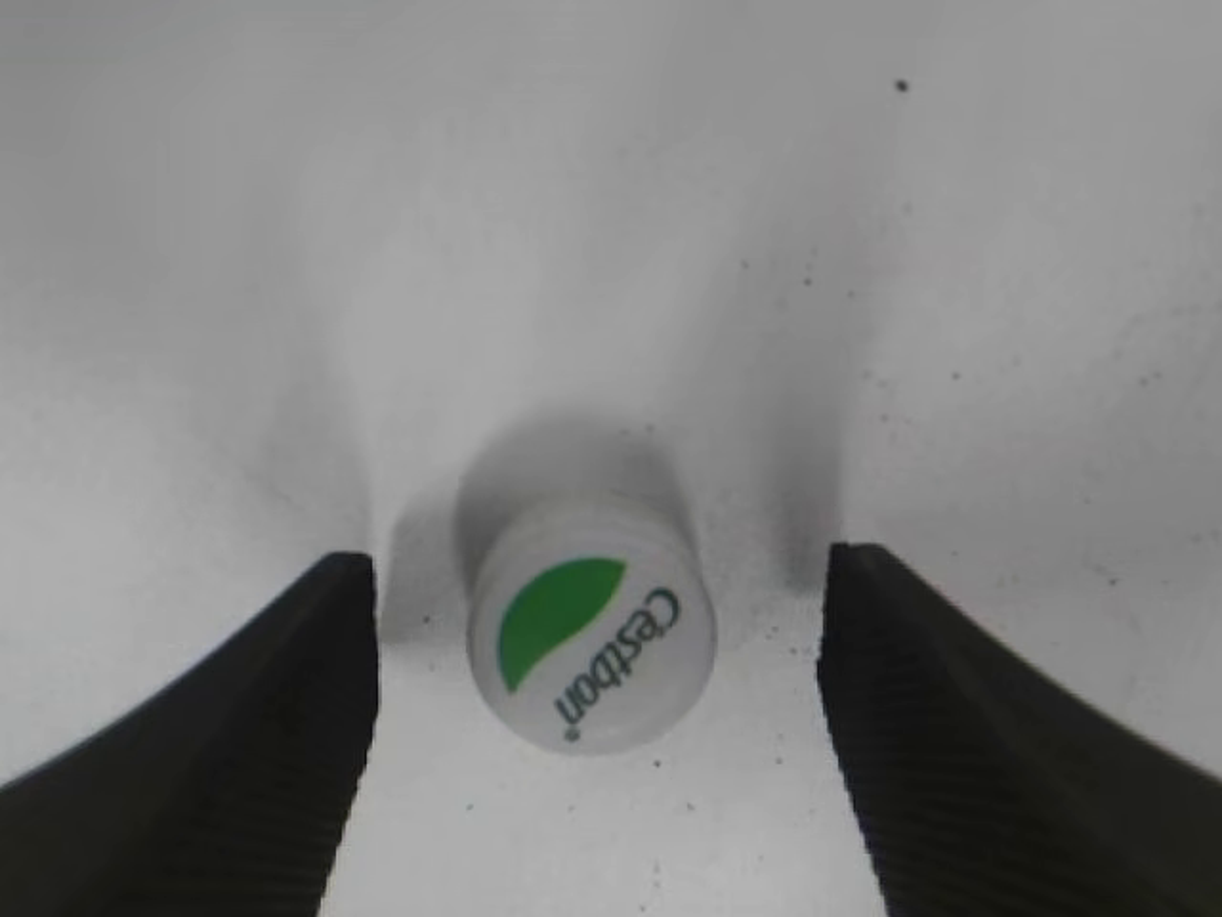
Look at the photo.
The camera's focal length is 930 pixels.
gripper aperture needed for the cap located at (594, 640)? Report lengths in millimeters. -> 30
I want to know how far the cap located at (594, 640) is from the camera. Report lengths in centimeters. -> 11.2
